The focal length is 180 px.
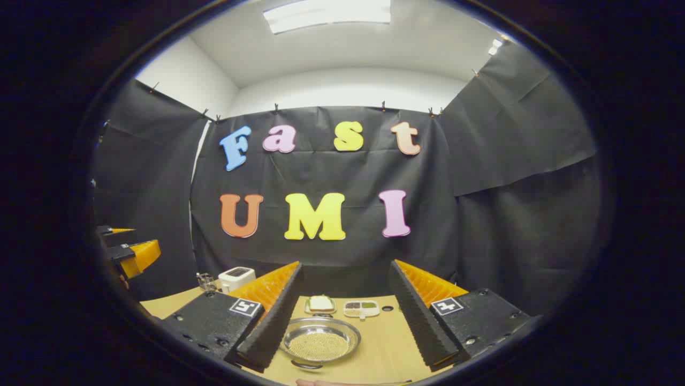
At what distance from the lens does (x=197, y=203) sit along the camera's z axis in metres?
0.82

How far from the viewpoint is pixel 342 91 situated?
60.19 inches

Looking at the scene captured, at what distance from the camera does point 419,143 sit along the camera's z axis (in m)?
1.06

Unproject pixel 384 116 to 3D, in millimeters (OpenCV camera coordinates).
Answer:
(304, -689, 1138)

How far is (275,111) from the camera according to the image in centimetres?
110.7

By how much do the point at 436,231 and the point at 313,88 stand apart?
6.404 ft

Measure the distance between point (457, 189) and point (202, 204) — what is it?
1.63 meters

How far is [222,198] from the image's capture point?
892 millimetres

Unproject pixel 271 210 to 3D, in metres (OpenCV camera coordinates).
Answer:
(-0.432, 0.093, 0.953)

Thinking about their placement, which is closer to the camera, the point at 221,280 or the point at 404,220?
the point at 221,280

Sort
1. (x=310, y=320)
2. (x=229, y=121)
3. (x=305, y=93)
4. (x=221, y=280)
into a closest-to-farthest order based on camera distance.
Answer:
(x=310, y=320) < (x=221, y=280) < (x=229, y=121) < (x=305, y=93)

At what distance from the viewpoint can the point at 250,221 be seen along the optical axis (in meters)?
0.91

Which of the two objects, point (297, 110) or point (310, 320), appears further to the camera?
point (297, 110)

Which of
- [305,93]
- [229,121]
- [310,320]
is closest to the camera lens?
[310,320]

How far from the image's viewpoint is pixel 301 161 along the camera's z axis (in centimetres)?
103.6

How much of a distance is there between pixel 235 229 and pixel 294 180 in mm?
508

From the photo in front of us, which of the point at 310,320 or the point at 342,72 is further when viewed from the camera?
the point at 342,72

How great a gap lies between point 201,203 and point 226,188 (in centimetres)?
22.3

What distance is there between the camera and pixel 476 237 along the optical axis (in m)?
0.71

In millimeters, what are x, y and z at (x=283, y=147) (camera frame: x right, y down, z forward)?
(-394, -367, 1040)

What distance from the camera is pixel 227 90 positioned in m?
1.46

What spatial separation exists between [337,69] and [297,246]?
234.7 centimetres

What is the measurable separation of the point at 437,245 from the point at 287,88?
89.34 inches
